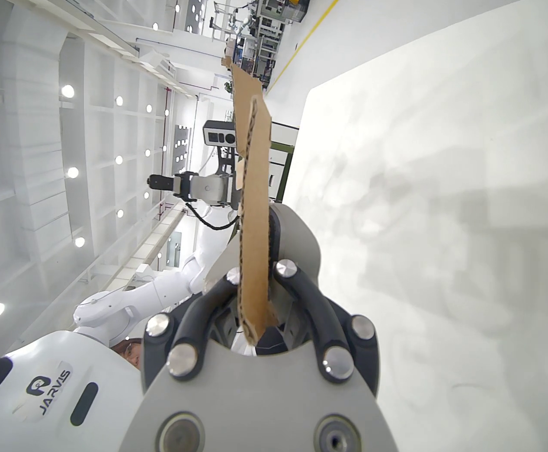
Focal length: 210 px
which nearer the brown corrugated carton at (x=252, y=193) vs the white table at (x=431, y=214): the brown corrugated carton
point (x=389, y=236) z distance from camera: 25.4 cm
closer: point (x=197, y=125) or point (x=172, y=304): point (x=172, y=304)
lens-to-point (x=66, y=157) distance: 391.1 cm
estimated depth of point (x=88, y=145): 398.1 cm
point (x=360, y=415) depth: 5.0 cm
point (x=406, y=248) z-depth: 22.7 cm
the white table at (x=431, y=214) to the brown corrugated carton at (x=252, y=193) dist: 20.5 cm
